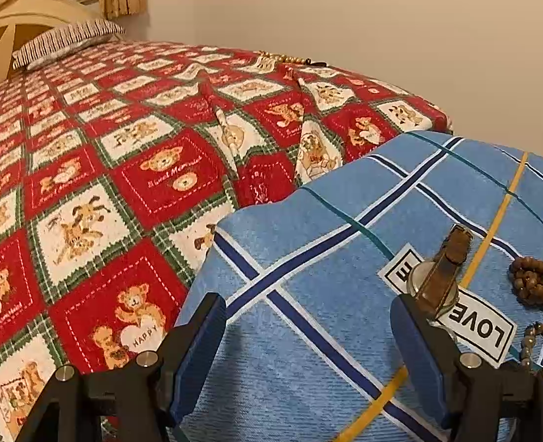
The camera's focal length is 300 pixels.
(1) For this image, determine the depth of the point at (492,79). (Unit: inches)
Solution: I'd estimate 34.5 in.
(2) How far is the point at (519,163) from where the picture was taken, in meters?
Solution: 0.248 m or so.
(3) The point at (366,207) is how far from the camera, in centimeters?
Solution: Approximately 19.7 cm.
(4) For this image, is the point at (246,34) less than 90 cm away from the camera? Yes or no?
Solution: No.
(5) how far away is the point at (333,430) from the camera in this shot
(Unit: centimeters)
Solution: Roughly 10.1 cm from the viewpoint.
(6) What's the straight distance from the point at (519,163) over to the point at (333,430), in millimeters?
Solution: Close to 325 mm.
